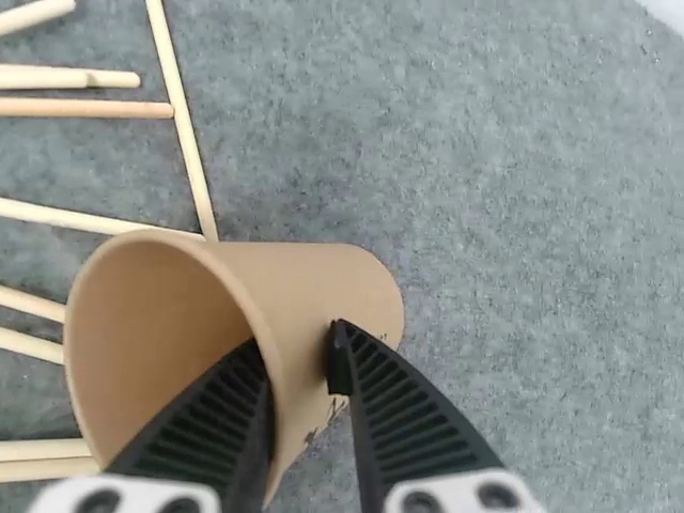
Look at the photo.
The vector from the surface at <514, 44> to the surface at <213, 452> has a length of 302 millimetres.
Along the camera's viewing axis, the surface at <219, 184> is 198 millimetres out.
Of the surface at <92, 343> and the surface at <514, 44>, the one with the larger depth is the surface at <514, 44>.
In camera coordinates, the surface at <48, 60> has a depth of 170 millimetres.
The scene depth at the surface at <37, 425> is 158 millimetres.
The estimated distance from the surface at <48, 60> to the surface at <96, 368> is 110 millimetres.
The camera sees the surface at <96, 368> at a depth of 139 millimetres.
